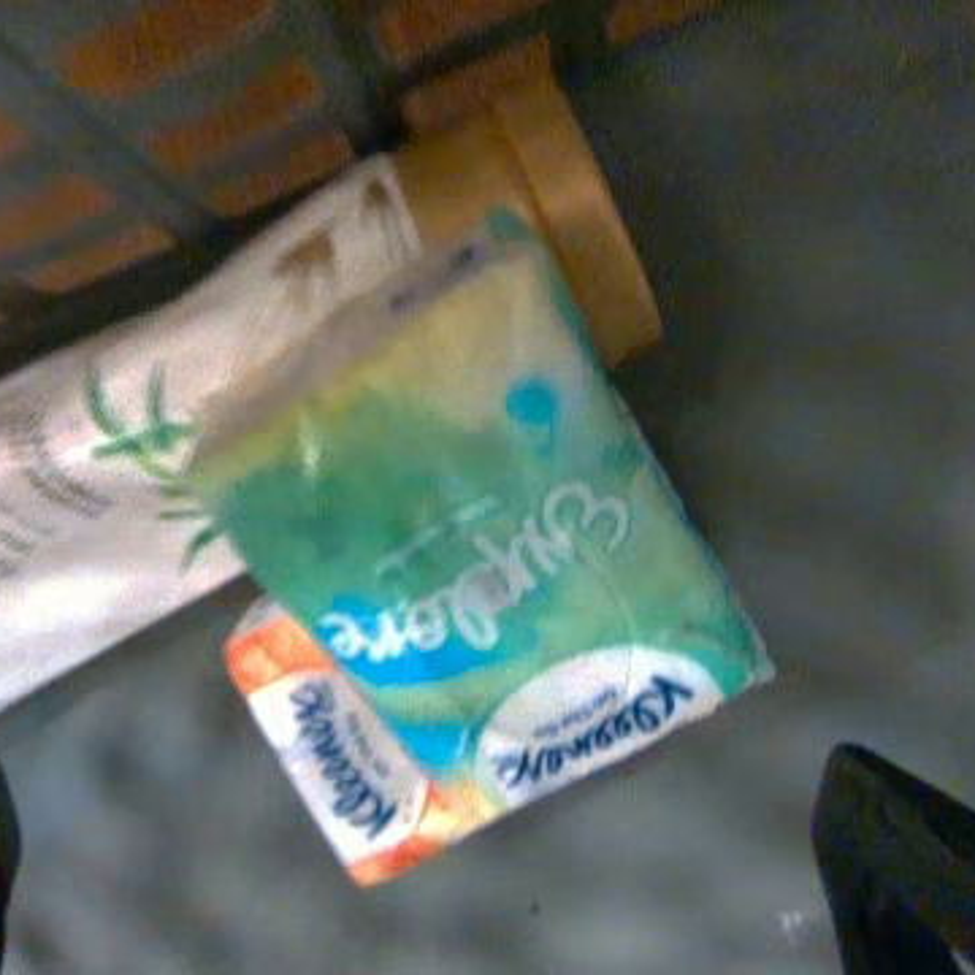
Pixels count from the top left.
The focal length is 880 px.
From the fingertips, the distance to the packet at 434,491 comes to 0.035 metres.
